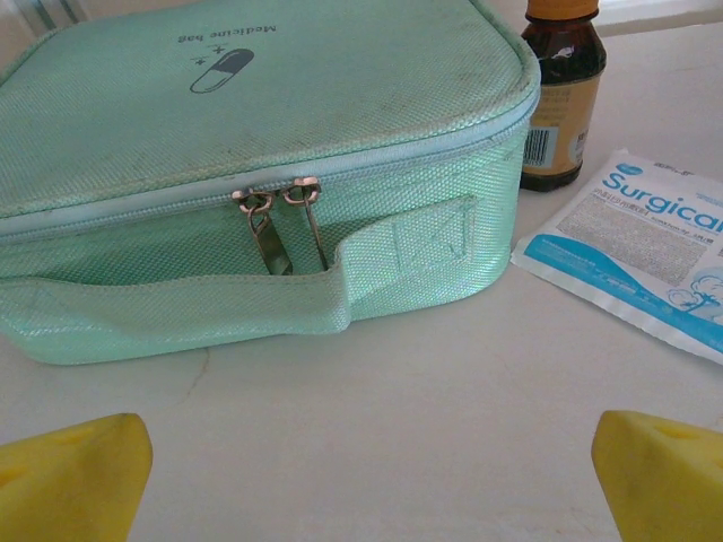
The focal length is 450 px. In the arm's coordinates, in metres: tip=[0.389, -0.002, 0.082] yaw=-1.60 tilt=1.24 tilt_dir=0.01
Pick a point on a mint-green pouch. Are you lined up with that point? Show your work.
Mint-green pouch: pixel (261, 102)
Spot straight below the gripper: (397, 529)
Error right in the picture ≈ -0.039 m
Error up in the picture ≈ 0.128 m
Picture right, in the arm's axes = (cos(yaw), sin(yaw)) = (cos(-1.60), sin(-1.60)) = (-0.029, -1.000)
Picture up, in the arm's axes = (-sin(yaw), cos(yaw)) = (1.000, -0.029)
Move = error right · picture right + error up · picture up = -0.039 · (-0.029, -1.000) + 0.128 · (1.000, -0.029) = (0.129, 0.035) m
Goal = tip + move = (0.389, -0.002) + (0.129, 0.035) = (0.518, 0.033) m
Length of the move = √(0.129² + 0.035²) = 0.134 m
Lined up (within 0.02 m)? 0.134 ≥ 0.02, so no
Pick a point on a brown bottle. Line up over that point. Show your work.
Brown bottle: pixel (565, 92)
Spot straight below the gripper: (397, 529)
Error right in the picture ≈ 0.089 m
Error up in the picture ≈ 0.157 m
Picture right, in the arm's axes = (cos(yaw), sin(yaw)) = (cos(-1.60), sin(-1.60)) = (-0.029, -1.000)
Picture up, in the arm's axes = (-sin(yaw), cos(yaw)) = (1.000, -0.029)
Move = error right · picture right + error up · picture up = 0.089 · (-0.029, -1.000) + 0.157 · (1.000, -0.029) = (0.154, -0.094) m
Goal = tip + move = (0.389, -0.002) + (0.154, -0.094) = (0.543, -0.096) m
Length of the move = √(0.154² + (-0.094)²) = 0.180 m
Already lined up (within 0.02 m)? 0.180 ≥ 0.02, so no
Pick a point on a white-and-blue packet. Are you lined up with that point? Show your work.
White-and-blue packet: pixel (633, 242)
Spot straight below the gripper: (397, 529)
Error right in the picture ≈ 0.114 m
Error up in the picture ≈ 0.109 m
Picture right, in the arm's axes = (cos(yaw), sin(yaw)) = (cos(-1.60), sin(-1.60)) = (-0.029, -1.000)
Picture up, in the arm's axes = (-sin(yaw), cos(yaw)) = (1.000, -0.029)
Move = error right · picture right + error up · picture up = 0.114 · (-0.029, -1.000) + 0.109 · (1.000, -0.029) = (0.106, -0.117) m
Goal = tip + move = (0.389, -0.002) + (0.106, -0.117) = (0.495, -0.119) m
Length of the move = √(0.106² + (-0.117)²) = 0.158 m
Lined up (within 0.02 m)? 0.158 ≥ 0.02, so no
